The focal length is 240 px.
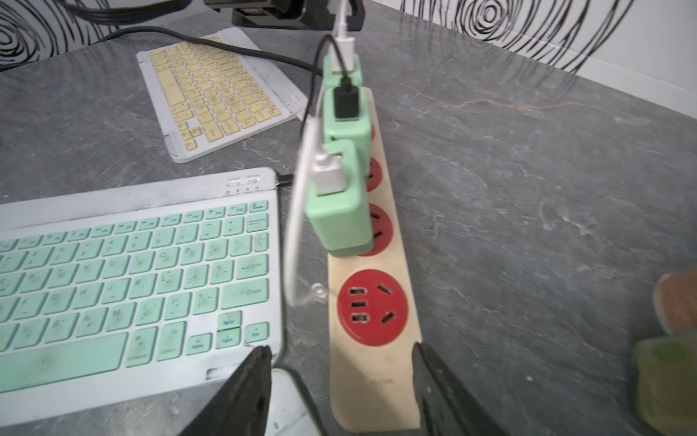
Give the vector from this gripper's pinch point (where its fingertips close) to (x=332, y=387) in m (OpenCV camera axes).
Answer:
(-0.005, 0.020, 0.013)

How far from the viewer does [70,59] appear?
34.7 centimetres

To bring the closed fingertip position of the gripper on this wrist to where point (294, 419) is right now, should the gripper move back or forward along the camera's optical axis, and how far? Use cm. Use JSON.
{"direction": "forward", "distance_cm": 2.6}

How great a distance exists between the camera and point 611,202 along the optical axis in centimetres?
19.7

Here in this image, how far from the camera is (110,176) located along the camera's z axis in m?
0.221

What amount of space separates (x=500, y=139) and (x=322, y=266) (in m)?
0.212

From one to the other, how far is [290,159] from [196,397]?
17.5cm

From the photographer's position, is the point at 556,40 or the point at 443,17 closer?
the point at 556,40

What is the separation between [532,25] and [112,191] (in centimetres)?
53.9

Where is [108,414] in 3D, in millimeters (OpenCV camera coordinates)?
(-120, 95, 126)

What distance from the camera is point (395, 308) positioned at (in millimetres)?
121

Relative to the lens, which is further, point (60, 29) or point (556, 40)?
point (60, 29)

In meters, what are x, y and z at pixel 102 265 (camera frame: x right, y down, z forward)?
(-0.166, 0.031, 0.170)

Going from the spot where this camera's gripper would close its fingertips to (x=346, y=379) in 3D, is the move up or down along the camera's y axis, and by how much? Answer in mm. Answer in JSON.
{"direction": "down", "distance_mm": 17}

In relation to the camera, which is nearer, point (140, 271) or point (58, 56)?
point (140, 271)

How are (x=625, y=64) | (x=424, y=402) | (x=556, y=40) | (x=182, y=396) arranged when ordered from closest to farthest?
(x=424, y=402)
(x=182, y=396)
(x=625, y=64)
(x=556, y=40)

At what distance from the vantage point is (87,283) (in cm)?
16.3

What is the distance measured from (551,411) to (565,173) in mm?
181

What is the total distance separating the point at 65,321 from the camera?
0.149m

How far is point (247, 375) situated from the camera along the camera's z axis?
75 millimetres

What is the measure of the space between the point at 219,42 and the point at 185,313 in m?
0.354

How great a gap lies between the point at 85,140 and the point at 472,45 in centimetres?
49.0

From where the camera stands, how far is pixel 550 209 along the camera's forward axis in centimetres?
19.4

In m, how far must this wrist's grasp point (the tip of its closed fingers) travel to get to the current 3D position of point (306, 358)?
0.055

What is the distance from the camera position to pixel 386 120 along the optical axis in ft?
0.851

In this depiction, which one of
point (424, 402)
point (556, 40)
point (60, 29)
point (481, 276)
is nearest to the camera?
point (424, 402)

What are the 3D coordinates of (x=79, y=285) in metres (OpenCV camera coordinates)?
(-0.175, 0.042, 0.163)
